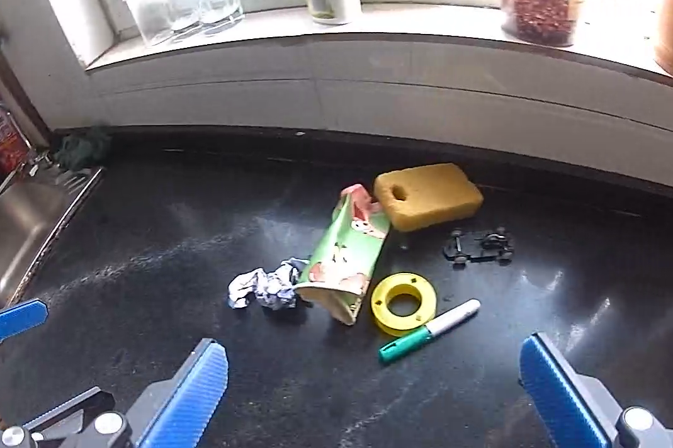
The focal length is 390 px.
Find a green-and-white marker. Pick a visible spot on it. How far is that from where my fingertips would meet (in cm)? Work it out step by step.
Where the fingertips would meet: at (379, 342), depth ≈ 12.9 cm
Green-and-white marker: at (448, 319), depth ≈ 33.2 cm
Ahead = object depth - fingertip depth = 33.2 - 12.9 = 20.3 cm
Right of the fingertips ≈ 6.3 cm
Down from the fingertips ≈ 3.8 cm
Straight-line distance = √(ahead² + right² + down²) = √(20.3² + 6.3² + 3.8²) = 21.6 cm
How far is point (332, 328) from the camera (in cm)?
35.3
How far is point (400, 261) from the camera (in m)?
0.39
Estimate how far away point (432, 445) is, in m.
0.28
